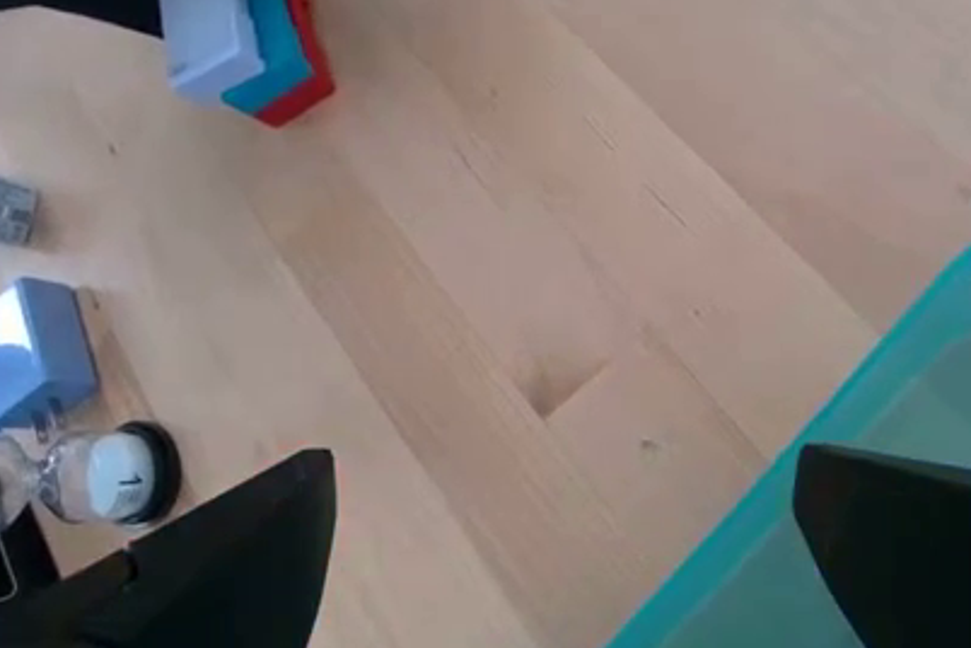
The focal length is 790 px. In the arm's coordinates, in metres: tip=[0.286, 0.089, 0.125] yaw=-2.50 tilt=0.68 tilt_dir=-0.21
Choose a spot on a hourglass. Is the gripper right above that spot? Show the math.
Hourglass: at (25, 479)
Where the gripper would land: (757, 471)
Error right in the image ≈ -0.248 m
Error up in the image ≈ -0.006 m
Image right, in the arm's axes = (cos(yaw), sin(yaw)) = (cos(-2.50), sin(-2.50)) = (-0.801, -0.598)
Image up, in the arm's axes = (-sin(yaw), cos(yaw)) = (0.598, -0.801)
Move = error right · image right + error up · image up = -0.248 · (-0.801, -0.598) + (-0.006) · (0.598, -0.801) = (0.195, 0.153) m
Target = tip + move = (0.286, 0.089) + (0.195, 0.153) = (0.481, 0.242) m
Distance to move = √(0.195² + 0.153²) = 0.248 m
Lined up (within 0.02 m)? 0.248 ≥ 0.02, so no
